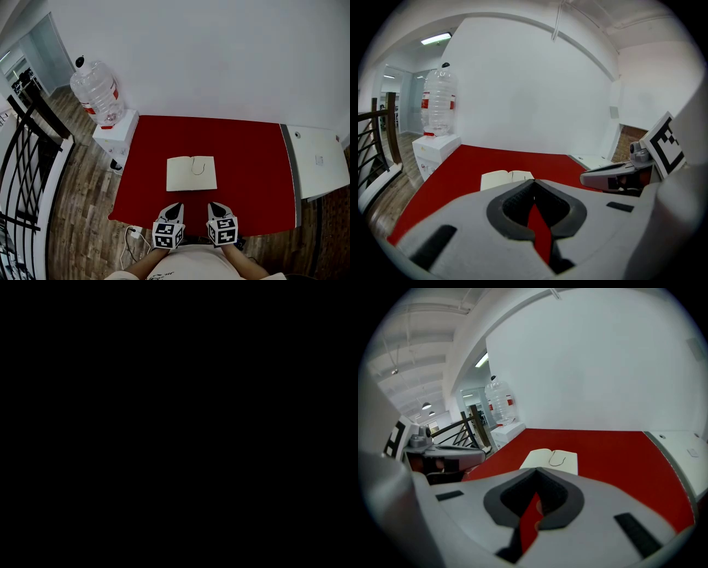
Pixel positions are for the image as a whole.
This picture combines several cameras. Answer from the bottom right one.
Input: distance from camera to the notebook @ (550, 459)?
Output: roughly 42.7 centimetres
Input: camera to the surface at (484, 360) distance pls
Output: roughly 248.7 centimetres
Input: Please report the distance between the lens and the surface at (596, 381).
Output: roughly 46.5 centimetres
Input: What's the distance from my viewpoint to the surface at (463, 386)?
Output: roughly 311.3 centimetres
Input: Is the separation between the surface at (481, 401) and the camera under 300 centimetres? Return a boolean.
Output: false
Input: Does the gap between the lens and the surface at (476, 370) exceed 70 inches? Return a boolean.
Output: true
